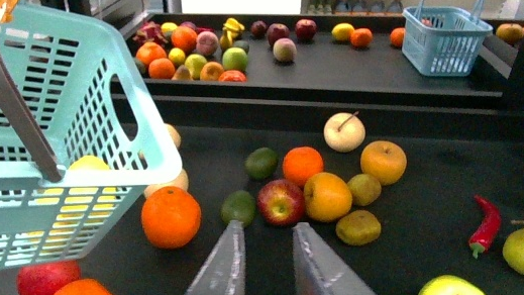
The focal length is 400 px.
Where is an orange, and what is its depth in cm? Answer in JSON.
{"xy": [172, 215], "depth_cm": 61.4}
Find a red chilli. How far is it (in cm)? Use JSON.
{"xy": [485, 224], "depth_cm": 65.7}
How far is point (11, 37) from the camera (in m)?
0.47
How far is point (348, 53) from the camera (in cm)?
147.8
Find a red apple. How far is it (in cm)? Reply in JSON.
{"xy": [282, 200], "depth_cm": 66.2}
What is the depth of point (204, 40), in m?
1.43
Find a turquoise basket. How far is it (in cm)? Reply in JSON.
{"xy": [0, 131], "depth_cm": 54.2}
